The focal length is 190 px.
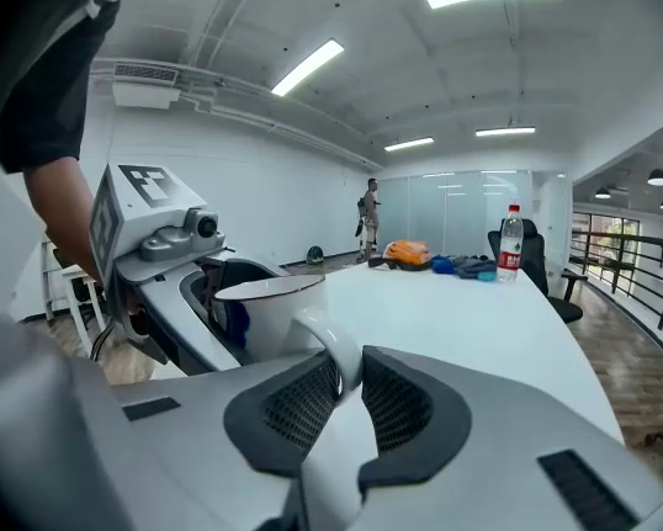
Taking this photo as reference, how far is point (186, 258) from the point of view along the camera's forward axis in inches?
4.95

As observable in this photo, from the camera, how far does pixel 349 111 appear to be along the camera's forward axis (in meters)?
3.72

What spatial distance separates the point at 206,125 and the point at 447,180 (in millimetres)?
5635

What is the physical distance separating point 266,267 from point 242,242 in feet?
12.15

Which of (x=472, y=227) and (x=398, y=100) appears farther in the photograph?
(x=472, y=227)

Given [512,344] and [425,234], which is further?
[425,234]

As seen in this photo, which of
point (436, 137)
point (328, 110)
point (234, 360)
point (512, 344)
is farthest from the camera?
point (436, 137)

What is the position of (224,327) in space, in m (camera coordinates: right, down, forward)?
(-0.061, 0.035, 0.097)

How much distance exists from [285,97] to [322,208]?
2.60m

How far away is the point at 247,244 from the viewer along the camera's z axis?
3.53 m

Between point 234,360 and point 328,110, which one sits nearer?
point 234,360

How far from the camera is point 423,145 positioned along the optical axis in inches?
174.33

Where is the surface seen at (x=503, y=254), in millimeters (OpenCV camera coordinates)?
(500, -28, 413)

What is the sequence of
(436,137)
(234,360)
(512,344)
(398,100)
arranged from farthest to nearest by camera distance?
(436,137)
(398,100)
(512,344)
(234,360)

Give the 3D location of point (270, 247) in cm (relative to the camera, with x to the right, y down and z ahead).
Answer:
(-129.1, -38.2, 386.8)

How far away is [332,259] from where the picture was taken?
4.93 meters

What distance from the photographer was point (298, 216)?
418.6 cm

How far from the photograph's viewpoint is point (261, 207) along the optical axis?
11.723ft

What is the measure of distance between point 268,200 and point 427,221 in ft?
13.62

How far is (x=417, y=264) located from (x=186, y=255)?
0.62 meters

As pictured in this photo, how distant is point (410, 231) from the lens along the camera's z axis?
5138 millimetres

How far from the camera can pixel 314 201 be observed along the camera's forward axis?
4.40m

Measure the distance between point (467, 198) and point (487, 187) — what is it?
585 millimetres
